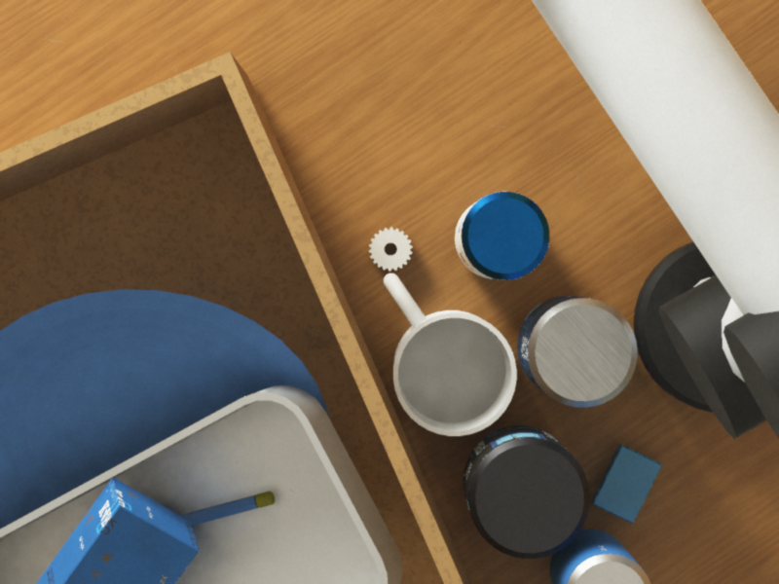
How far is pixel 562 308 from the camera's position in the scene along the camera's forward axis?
1346mm

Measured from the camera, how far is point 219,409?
1360 millimetres

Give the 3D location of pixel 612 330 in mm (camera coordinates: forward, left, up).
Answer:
(1345, -134, -23)

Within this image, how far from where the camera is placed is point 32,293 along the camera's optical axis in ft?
4.80

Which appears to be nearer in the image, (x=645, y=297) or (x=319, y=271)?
(x=319, y=271)

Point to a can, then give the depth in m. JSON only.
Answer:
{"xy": [577, 350], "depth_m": 1.345}

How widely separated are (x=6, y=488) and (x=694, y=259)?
0.46 m

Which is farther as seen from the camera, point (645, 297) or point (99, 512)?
point (645, 297)

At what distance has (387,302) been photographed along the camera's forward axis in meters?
1.47

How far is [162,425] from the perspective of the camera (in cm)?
136.5

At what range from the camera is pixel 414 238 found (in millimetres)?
1467

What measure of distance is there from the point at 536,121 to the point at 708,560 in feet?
1.01

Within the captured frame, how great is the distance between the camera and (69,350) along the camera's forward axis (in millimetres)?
1326

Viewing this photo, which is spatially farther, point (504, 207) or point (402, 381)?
point (402, 381)

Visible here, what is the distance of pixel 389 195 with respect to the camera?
1466mm

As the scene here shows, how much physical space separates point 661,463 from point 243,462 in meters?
0.29

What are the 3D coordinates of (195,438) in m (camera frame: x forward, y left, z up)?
(1.347, 0.117, -0.088)

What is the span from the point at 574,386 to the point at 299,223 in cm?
19.6
